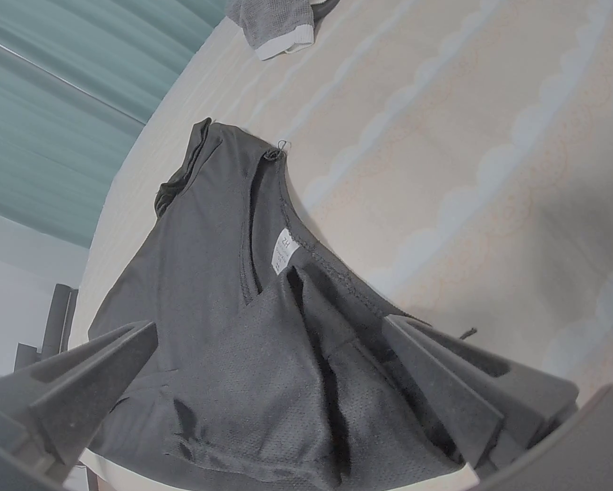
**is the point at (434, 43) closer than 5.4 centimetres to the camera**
no

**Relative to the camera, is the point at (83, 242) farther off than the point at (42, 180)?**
yes

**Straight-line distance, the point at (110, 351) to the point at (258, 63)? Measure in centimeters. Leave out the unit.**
39.0

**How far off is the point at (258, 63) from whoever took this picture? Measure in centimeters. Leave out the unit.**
29.9

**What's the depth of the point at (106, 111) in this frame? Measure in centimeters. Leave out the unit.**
111.5

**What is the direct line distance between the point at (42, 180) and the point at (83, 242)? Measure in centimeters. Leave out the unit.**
84.5

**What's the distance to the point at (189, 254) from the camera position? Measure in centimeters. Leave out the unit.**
24.5

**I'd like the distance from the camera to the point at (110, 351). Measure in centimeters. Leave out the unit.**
5.9

